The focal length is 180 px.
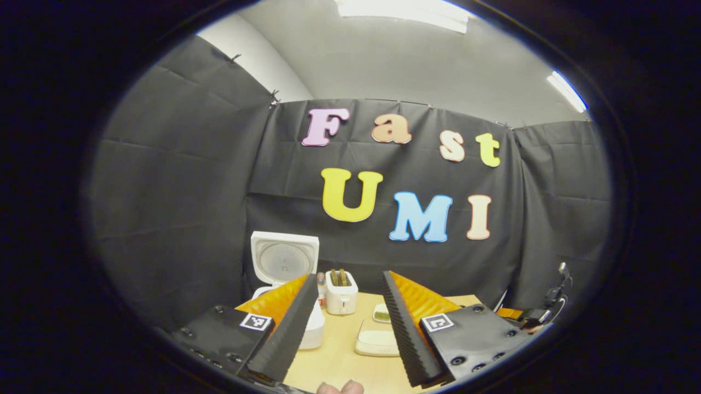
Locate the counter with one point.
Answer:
[334,355]

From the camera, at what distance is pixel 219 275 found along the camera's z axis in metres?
0.733

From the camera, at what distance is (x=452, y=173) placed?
3.149 feet

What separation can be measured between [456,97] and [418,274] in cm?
280.7

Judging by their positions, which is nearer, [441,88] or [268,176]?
[268,176]

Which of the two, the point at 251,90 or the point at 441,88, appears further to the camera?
the point at 441,88

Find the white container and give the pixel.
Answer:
[378, 343]

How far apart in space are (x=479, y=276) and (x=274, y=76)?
325.0 centimetres

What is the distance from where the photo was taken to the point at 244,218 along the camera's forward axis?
1.012m

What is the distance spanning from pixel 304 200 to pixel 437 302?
3.301 ft

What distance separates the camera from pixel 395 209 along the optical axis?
98.6 cm

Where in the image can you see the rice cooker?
[285, 259]

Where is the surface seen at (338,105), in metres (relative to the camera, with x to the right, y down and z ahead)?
(-0.093, -0.788, 1.106)

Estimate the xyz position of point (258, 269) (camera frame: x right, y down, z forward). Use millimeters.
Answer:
(-358, 300, 557)

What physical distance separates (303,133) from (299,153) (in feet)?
0.582

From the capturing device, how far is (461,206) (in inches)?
37.01

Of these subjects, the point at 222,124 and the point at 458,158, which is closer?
the point at 222,124

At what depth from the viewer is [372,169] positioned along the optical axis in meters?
1.018

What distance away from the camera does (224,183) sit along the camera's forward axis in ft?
2.750

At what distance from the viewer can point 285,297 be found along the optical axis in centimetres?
9.8

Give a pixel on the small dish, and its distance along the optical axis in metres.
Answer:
[380, 313], 0.662 metres
